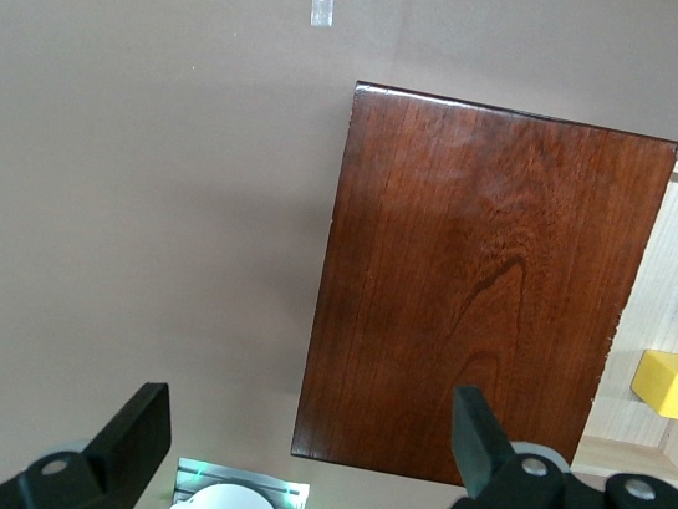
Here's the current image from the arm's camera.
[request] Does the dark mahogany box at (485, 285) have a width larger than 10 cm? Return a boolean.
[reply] true
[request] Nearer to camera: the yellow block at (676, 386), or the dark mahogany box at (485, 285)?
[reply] the dark mahogany box
